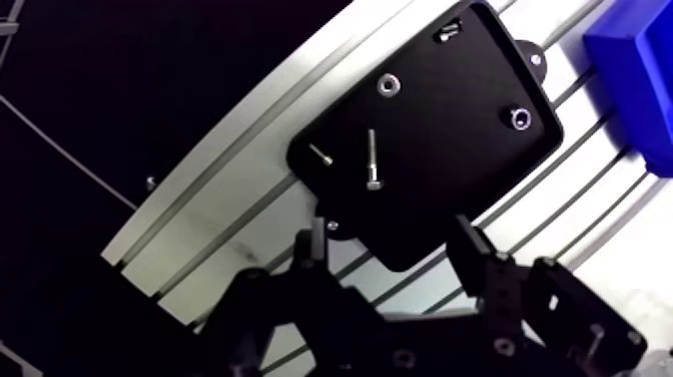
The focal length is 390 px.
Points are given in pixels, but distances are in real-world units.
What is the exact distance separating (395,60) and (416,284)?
21.0 cm

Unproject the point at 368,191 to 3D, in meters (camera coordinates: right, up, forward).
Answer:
(0.038, 0.001, 0.314)

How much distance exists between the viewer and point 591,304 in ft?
0.33

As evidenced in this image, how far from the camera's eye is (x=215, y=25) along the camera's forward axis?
45.34 inches

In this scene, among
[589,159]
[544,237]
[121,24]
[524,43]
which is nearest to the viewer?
[524,43]

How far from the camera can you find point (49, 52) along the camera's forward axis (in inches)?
45.47

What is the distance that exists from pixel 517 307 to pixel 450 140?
0.727ft

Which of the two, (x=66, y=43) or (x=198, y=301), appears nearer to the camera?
(x=198, y=301)

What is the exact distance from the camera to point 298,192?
320 mm

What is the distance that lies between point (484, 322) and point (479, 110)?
0.775 ft

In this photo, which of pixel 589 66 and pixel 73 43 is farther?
pixel 73 43

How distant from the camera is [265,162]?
0.31 meters

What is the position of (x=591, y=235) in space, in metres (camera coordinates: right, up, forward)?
(0.296, -0.047, 0.345)

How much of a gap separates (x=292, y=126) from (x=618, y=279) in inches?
16.61

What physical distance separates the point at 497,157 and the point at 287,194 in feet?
0.60

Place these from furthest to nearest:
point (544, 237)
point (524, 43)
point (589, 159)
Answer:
1. point (544, 237)
2. point (589, 159)
3. point (524, 43)

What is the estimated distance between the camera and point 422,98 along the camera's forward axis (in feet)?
0.94

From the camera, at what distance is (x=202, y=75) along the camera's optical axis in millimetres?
1214

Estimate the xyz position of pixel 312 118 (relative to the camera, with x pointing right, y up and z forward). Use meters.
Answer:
(-0.007, 0.057, 0.296)

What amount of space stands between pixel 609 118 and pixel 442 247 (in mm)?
215

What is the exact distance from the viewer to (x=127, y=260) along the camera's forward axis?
35.3cm

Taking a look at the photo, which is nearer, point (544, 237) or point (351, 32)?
point (351, 32)

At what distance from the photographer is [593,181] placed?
323 millimetres
